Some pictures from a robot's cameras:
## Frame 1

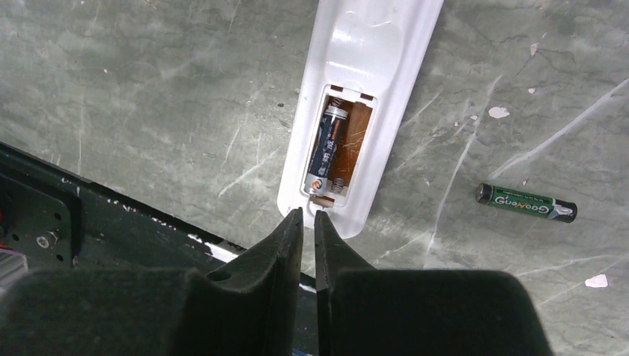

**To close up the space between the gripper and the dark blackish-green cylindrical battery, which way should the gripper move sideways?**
right

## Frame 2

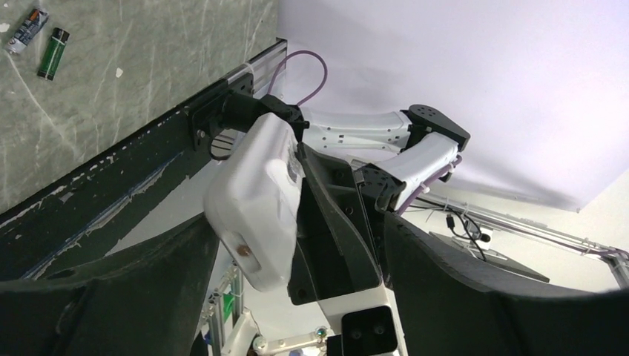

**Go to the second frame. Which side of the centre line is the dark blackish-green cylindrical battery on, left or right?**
left

